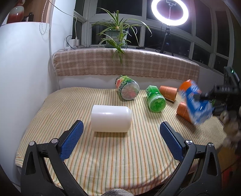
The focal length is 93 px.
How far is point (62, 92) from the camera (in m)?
0.409
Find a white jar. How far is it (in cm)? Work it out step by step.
Location: (111, 118)
Edges: (91, 117), (131, 119)
Apparent span = √((131 - 91)² + (119 - 117)²) = 40 px
Actual span ≈ 9.6 cm
Distance from the camera = focal length × actual span / apparent span = 93 × 9.6 / 40 = 22.3 cm
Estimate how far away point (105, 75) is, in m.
0.468
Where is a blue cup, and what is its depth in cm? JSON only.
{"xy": [195, 102], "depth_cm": 17.1}
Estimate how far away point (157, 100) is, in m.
0.301
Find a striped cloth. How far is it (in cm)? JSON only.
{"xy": [105, 158], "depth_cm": 17.5}
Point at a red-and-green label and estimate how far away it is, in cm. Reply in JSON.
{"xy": [122, 82], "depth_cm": 35.7}
